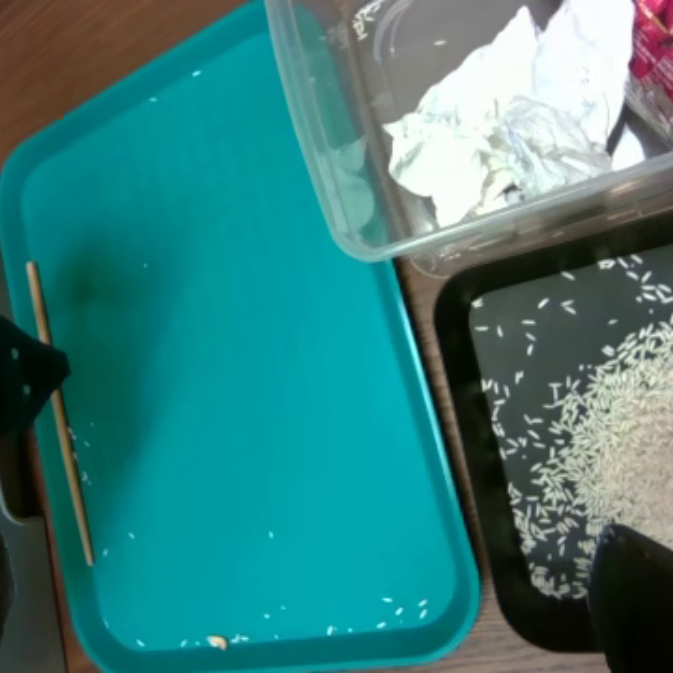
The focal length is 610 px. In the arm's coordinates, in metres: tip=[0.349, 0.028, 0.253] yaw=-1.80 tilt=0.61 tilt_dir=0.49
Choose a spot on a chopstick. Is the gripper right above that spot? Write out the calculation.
Chopstick: pixel (30, 268)
Where the gripper would land: (498, 409)
Error right in the image ≈ -0.357 m
Error up in the image ≈ 0.091 m
Image right, in the arm's axes = (cos(yaw), sin(yaw)) = (cos(-1.80), sin(-1.80)) = (-0.227, -0.974)
Image up, in the arm's axes = (-sin(yaw), cos(yaw)) = (0.974, -0.227)
Move = error right × image right + error up × image up = -0.357 × (-0.227, -0.974) + 0.091 × (0.974, -0.227) = (0.170, 0.327) m
Target = tip + move = (0.349, 0.028) + (0.170, 0.327) = (0.519, 0.355) m
Distance to move = √(0.170² + 0.327²) = 0.369 m
Lined up (within 0.02 m)? 0.369 ≥ 0.02, so no
